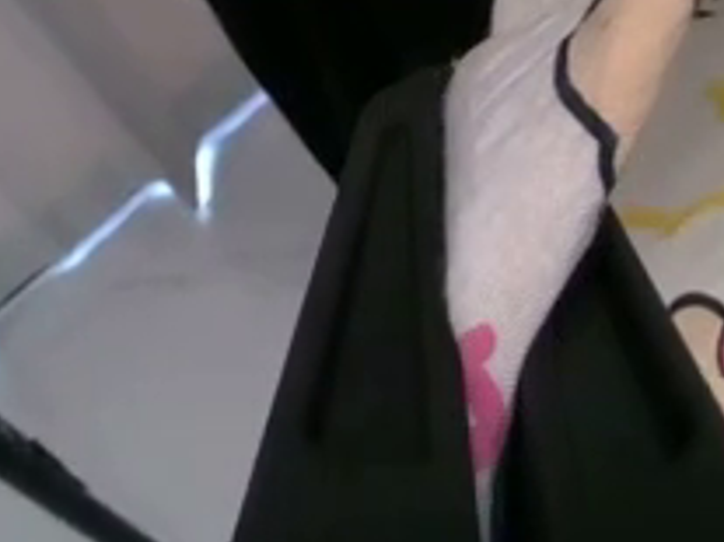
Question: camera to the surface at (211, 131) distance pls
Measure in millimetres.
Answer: 1660 mm.

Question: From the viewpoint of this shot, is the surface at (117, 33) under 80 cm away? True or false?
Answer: False.

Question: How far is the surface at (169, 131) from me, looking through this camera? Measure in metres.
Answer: 1.619 m.

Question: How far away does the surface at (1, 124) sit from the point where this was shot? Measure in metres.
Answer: 1.478 m.

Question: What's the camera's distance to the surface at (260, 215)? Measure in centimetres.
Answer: 153.8 cm.

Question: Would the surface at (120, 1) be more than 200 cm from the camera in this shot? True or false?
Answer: False.

